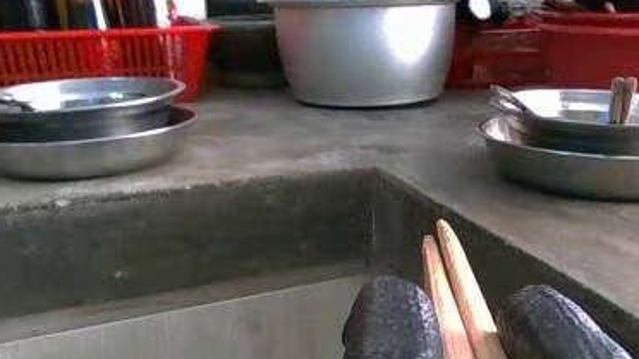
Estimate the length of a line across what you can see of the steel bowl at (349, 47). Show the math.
Physical size ≈ 18.9 cm
Endpoints: (281, 50), (452, 44)
Size in pixels = √((452 − 281)² + (50 − 44)²) = 171 px
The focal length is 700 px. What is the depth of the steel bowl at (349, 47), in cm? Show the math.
Depth = focal length × physical size ÷ size in pixels = 700 × 18.9 ÷ 171 = 77.4 cm
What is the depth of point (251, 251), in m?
0.516
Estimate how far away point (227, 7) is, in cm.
98.2
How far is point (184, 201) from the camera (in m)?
0.481
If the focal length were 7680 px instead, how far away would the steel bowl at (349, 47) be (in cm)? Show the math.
Depth = focal length × physical size ÷ size in pixels = 7680 × 18.9 ÷ 171 = 848.8 cm
